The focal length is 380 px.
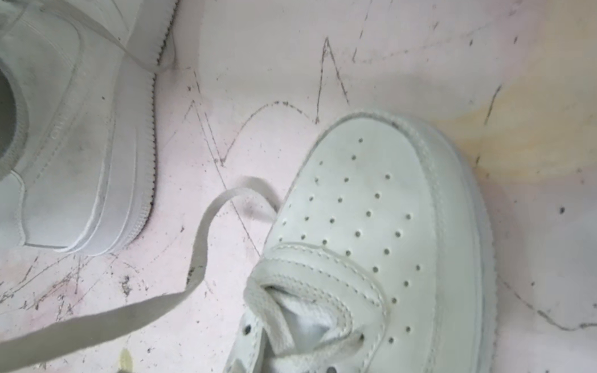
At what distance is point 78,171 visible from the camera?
0.788 feet

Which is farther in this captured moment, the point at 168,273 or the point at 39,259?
the point at 39,259

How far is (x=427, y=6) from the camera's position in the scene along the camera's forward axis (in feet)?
0.665

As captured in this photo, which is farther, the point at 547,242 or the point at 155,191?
the point at 155,191

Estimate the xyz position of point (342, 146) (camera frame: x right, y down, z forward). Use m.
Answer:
(0.018, -0.015, 0.155)

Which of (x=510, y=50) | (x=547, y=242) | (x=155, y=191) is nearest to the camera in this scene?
(x=547, y=242)

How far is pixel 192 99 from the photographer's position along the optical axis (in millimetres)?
284

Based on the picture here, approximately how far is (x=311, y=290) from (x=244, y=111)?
152 millimetres

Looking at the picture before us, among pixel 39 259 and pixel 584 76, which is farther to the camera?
pixel 39 259

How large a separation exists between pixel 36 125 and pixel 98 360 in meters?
0.161

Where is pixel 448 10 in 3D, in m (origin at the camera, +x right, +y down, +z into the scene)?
(0.079, -0.086, 0.196)

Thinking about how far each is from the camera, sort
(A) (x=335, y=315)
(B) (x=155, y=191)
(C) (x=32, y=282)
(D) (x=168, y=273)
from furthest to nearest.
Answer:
(C) (x=32, y=282), (B) (x=155, y=191), (D) (x=168, y=273), (A) (x=335, y=315)

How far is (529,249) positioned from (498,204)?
2.2 cm

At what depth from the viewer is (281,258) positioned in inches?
5.73

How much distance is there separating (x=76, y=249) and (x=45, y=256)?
109mm

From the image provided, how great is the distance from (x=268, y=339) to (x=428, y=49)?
155mm

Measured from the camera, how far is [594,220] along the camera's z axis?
0.149 metres

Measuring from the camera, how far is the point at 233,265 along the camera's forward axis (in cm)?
23.9

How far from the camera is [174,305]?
9.83 inches

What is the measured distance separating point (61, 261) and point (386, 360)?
301mm

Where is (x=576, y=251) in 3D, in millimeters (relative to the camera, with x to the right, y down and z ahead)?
(115, 25, 150)

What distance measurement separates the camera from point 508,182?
16.8cm

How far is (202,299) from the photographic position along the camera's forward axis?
0.246 metres
